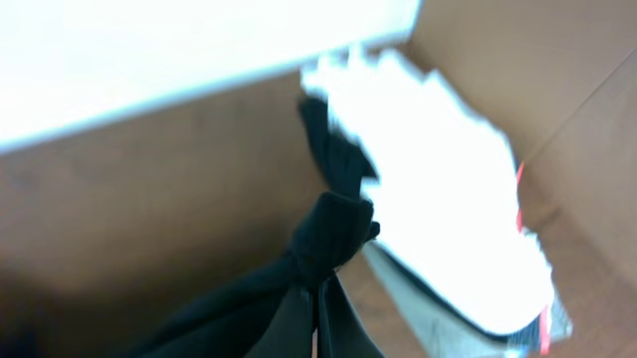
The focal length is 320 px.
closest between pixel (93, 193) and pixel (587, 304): pixel (587, 304)
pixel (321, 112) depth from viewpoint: 0.620 m
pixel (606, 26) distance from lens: 0.418 m
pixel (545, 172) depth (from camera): 0.560 m
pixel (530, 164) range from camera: 0.582 m
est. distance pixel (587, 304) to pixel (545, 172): 0.216 m
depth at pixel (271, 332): 0.060 m
